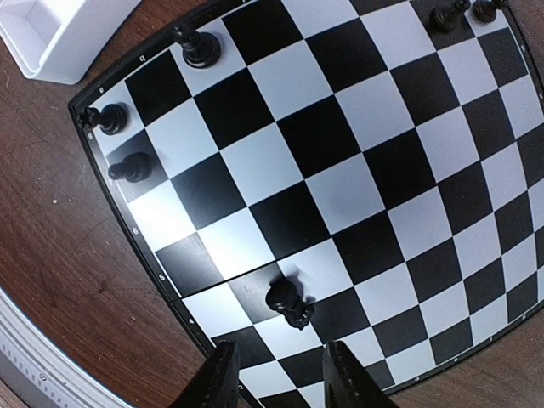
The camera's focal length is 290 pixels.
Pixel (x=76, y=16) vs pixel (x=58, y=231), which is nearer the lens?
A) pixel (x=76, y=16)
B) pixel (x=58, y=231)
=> A) pixel (x=76, y=16)
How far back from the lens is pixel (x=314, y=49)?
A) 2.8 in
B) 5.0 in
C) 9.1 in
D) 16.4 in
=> B) 5.0 in
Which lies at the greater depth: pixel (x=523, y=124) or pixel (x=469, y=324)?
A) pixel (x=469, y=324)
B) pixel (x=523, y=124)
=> A) pixel (x=469, y=324)
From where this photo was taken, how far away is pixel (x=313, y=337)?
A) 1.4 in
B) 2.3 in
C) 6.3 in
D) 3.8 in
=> C) 6.3 in
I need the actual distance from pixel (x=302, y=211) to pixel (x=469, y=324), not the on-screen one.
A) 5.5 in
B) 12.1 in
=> A) 5.5 in
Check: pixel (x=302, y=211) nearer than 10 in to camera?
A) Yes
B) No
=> A) Yes
